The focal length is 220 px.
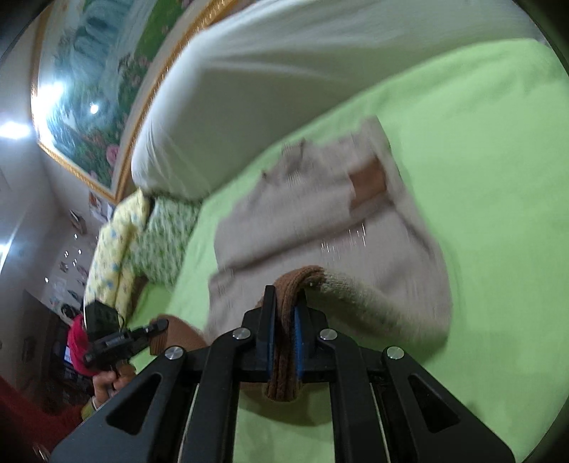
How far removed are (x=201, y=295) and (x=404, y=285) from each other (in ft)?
1.492

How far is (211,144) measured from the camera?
1.659 feet

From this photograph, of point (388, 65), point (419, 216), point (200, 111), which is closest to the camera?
point (419, 216)

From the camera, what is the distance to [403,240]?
0.217 m

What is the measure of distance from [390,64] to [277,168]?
0.339 meters

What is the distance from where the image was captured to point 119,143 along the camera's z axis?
80.4cm

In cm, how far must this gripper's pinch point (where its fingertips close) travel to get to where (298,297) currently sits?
2.4

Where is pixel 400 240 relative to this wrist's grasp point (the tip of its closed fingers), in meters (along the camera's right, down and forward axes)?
(0.131, -0.031, 0.090)

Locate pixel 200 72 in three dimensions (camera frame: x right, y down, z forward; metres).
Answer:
(-0.179, -0.354, 0.351)

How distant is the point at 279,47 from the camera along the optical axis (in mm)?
306

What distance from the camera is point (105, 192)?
1.085m

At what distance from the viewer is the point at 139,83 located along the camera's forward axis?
576 mm

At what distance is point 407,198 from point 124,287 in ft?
2.718

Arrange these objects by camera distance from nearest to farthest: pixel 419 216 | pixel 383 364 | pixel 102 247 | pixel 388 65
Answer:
pixel 383 364 < pixel 419 216 < pixel 388 65 < pixel 102 247

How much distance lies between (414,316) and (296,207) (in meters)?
0.275

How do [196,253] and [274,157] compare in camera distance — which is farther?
[196,253]

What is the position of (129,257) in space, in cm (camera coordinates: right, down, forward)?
(-54.6, 7.8, 64.0)

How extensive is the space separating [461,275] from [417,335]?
0.246 feet

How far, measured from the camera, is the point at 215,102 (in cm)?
40.8

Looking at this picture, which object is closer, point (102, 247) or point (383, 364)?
point (383, 364)

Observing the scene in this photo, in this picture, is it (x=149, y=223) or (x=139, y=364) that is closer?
(x=139, y=364)

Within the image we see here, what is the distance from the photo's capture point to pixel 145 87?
593mm

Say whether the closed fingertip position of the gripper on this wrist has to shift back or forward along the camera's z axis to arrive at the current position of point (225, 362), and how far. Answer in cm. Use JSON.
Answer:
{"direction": "back", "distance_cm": 6.7}

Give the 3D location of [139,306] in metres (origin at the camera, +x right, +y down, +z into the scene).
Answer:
(-0.527, 0.260, 0.650)

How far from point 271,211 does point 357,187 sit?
0.179 m

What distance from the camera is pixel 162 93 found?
41.9cm

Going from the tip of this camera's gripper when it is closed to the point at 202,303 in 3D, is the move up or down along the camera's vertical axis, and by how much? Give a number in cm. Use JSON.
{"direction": "down", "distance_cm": 12.5}
